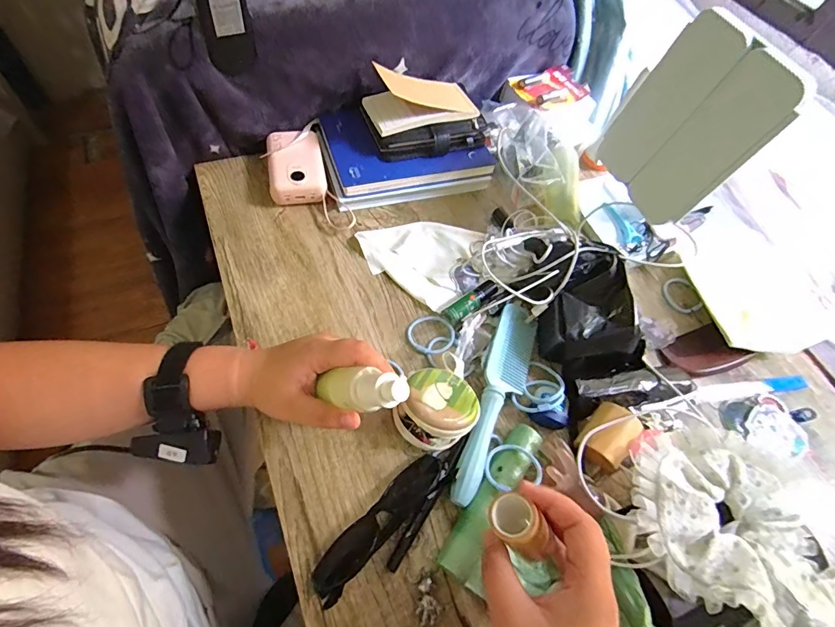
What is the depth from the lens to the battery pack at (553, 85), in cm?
66.1
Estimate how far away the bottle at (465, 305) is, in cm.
48.0
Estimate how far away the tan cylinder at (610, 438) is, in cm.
39.3
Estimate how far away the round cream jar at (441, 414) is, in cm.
39.7
